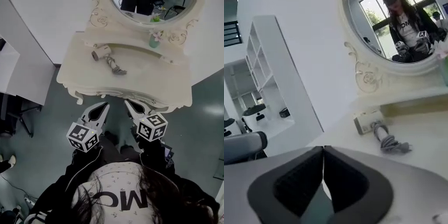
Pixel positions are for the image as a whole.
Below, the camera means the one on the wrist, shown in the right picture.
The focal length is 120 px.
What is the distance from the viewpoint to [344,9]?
437 millimetres

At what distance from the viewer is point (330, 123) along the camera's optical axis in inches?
42.66

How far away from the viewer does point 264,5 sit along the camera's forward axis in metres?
0.846

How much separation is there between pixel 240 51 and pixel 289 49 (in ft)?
7.747

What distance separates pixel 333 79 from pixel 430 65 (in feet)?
1.836

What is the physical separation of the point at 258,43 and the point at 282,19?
37.7 centimetres

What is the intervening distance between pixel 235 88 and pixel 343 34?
12.270 ft

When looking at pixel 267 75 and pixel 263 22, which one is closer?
pixel 263 22

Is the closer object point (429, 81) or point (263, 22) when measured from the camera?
point (429, 81)

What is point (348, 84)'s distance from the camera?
0.696 m

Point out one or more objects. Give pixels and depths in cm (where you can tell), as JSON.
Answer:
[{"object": "hair dryer", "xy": [369, 121], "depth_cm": 45.3}, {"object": "oval mirror", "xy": [401, 14]}]

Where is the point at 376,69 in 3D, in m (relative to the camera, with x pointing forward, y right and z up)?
(0.519, 0.198, 0.195)

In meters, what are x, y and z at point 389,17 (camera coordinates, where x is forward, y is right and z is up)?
(0.375, 0.245, 0.385)

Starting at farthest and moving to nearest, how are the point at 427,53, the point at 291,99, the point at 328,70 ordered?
1. the point at 291,99
2. the point at 328,70
3. the point at 427,53

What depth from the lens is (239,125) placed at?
7.115ft

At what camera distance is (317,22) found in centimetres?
58.7

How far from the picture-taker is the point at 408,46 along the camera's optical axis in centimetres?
40.2

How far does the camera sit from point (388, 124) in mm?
467
